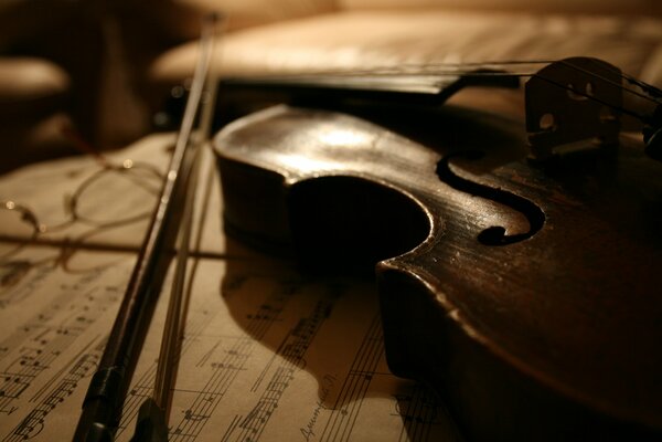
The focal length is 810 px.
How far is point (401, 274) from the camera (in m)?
0.256
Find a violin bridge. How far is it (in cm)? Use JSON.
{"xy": [573, 107], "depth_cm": 31.4}
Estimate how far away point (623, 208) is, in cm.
27.2
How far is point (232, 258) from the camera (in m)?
0.382
